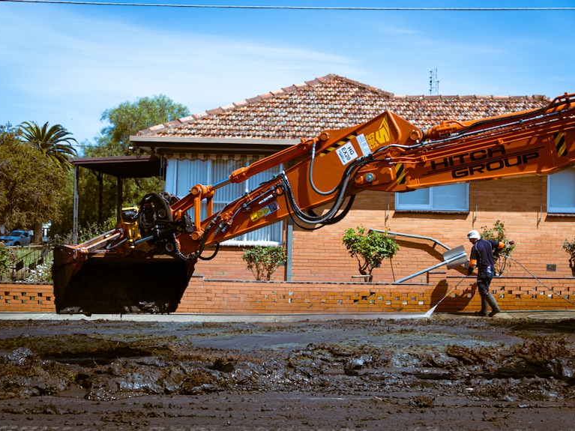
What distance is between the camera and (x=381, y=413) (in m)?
7.12

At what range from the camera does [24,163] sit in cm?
3552

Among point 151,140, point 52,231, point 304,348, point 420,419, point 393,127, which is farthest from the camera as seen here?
point 52,231

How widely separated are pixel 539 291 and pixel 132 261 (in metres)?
9.92

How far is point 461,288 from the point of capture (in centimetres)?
1542

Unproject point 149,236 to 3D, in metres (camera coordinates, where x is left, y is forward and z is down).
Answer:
(1.74, 8.82, 0.26)

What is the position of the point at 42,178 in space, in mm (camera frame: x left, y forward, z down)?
(12764, 36576, -1953)

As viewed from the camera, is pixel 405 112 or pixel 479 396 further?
pixel 405 112

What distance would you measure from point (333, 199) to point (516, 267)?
11187mm

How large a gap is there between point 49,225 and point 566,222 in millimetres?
39093

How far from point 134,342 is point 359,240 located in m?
6.76

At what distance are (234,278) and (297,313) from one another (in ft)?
11.5

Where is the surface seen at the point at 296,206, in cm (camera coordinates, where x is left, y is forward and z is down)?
(-11, 858, -11)

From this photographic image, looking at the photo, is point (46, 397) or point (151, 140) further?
point (151, 140)

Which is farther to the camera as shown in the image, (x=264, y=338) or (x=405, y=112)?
(x=405, y=112)

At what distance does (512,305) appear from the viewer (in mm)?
15429

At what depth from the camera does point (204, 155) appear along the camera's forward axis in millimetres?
18401

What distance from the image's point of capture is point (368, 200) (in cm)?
1834

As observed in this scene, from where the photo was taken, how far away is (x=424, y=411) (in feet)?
23.7

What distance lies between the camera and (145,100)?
51.7 meters

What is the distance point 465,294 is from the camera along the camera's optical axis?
15440 mm

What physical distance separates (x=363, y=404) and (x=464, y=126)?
3.30 m

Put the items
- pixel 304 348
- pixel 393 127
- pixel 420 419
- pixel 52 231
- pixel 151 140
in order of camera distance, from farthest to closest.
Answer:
pixel 52 231 > pixel 151 140 > pixel 304 348 > pixel 393 127 > pixel 420 419
